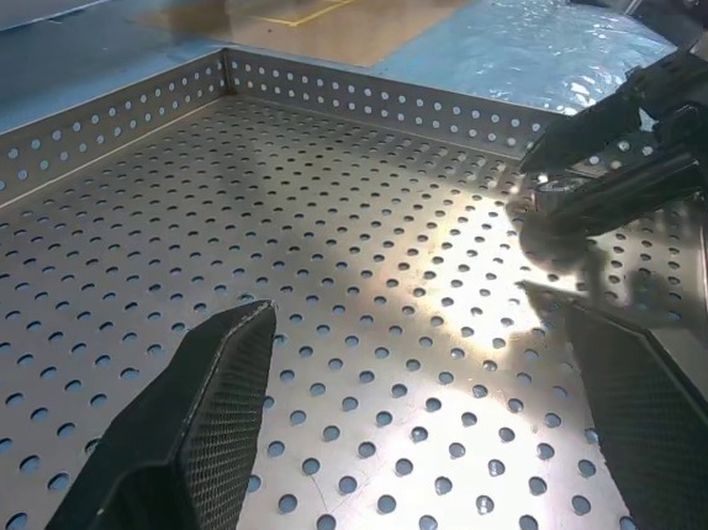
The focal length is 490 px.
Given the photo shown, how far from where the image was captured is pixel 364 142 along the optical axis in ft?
1.239

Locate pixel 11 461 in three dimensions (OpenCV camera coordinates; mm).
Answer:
(-126, 73, 179)

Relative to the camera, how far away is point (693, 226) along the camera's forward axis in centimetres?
28.7

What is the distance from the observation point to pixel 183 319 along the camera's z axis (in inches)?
9.19

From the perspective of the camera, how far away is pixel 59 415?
0.194m

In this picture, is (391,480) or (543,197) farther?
(543,197)

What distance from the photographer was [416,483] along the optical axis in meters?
0.167

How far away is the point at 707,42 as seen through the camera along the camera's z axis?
0.209 meters

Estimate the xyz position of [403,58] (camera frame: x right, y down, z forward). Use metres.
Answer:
(0.056, -0.230, 0.540)

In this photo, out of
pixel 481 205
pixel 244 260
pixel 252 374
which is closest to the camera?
pixel 252 374

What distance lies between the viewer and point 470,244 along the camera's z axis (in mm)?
276

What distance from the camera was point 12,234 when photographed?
0.291 meters

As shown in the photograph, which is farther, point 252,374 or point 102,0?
point 102,0

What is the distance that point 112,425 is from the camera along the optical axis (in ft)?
0.207

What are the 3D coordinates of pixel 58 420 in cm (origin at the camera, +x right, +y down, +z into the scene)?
(-11.7, 6.2, 19.2)

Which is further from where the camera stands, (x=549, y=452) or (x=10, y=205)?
(x=10, y=205)

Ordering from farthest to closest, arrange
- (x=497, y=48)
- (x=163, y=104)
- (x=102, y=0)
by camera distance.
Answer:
(x=102, y=0) → (x=497, y=48) → (x=163, y=104)

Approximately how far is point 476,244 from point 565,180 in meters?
0.064

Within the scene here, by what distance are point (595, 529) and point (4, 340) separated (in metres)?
0.257

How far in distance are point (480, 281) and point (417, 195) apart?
0.090 meters

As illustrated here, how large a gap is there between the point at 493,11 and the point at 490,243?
0.600 meters

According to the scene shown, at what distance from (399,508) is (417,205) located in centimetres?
19.2
